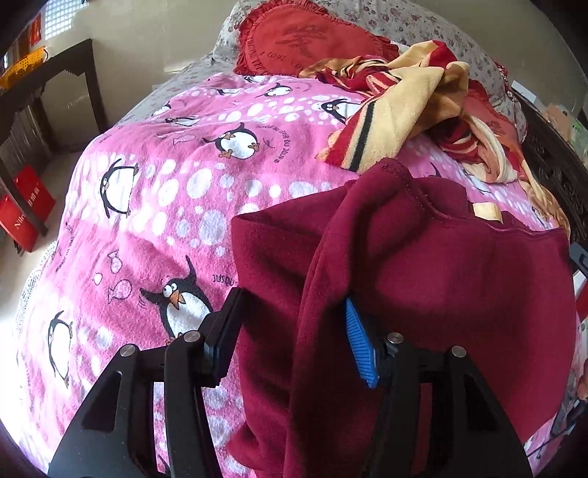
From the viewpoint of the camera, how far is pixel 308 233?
0.12 metres

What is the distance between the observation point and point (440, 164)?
0.615 feet

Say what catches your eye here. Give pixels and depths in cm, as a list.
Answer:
- maroon garment [423,279]: 11.1 cm
- pink penguin bedspread [154,191]: 14.6 cm

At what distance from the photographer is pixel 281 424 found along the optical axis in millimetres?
86

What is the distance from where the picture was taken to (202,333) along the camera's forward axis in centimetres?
7.6

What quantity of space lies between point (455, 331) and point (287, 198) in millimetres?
136

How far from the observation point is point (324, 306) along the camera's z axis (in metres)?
0.10

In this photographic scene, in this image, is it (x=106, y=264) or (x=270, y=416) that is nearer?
(x=270, y=416)

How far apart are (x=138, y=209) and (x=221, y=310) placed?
4.57 inches

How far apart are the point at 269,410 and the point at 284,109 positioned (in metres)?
0.25

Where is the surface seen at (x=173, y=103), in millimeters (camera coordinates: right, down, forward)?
(-188, -219, 278)

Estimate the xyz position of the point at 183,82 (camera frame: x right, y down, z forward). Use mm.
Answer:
(-265, -392, 414)

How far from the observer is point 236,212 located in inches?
5.66

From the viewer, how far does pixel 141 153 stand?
153 mm

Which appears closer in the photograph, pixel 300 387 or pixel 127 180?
pixel 300 387

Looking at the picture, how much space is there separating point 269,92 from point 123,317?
0.29 m

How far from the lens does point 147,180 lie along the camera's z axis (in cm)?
14.9
